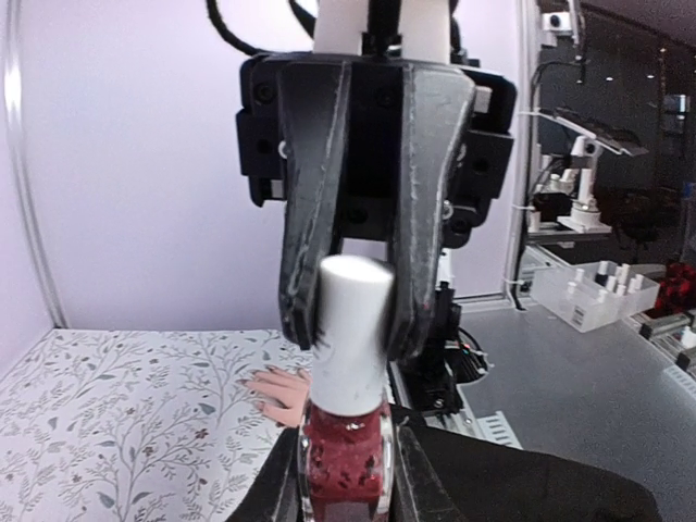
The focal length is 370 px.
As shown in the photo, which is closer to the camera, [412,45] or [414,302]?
[414,302]

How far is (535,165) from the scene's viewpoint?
0.629m

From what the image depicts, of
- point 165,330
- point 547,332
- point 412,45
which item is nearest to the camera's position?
point 412,45

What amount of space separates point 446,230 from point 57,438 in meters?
0.562

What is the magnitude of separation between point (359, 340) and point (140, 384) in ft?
1.889

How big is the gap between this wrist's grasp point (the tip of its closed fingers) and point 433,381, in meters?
0.443

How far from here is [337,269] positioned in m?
0.061

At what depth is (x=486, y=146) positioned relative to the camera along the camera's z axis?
0.392ft

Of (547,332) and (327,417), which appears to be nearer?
(327,417)

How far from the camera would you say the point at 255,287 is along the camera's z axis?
2.277ft

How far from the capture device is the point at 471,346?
0.582 metres

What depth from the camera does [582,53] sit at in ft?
1.543

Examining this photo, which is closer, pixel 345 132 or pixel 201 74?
pixel 345 132

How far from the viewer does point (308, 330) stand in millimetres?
62

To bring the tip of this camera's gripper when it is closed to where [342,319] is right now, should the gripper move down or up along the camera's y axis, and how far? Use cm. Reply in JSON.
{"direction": "up", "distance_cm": 4.1}

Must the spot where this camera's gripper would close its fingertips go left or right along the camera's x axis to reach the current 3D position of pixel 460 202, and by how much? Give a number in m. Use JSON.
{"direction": "right", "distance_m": 0.043}

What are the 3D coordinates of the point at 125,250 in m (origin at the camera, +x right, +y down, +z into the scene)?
(-0.435, -0.011, 0.652)

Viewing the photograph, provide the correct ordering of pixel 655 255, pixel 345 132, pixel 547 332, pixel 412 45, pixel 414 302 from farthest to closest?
pixel 655 255, pixel 547 332, pixel 412 45, pixel 345 132, pixel 414 302

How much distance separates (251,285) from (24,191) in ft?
1.795

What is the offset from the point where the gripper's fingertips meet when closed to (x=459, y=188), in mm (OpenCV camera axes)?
(42, -76, 36)

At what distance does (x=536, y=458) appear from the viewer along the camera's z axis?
11.87 inches

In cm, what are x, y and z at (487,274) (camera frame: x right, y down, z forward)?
(29.6, 3.8, 72.7)

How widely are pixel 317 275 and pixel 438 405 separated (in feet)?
1.492

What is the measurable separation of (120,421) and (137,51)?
61.3 cm

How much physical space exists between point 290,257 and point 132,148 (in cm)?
67.7

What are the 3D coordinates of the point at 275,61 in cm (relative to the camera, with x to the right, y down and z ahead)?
(-2.1, -6.0, 10.2)

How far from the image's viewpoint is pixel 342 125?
81 millimetres
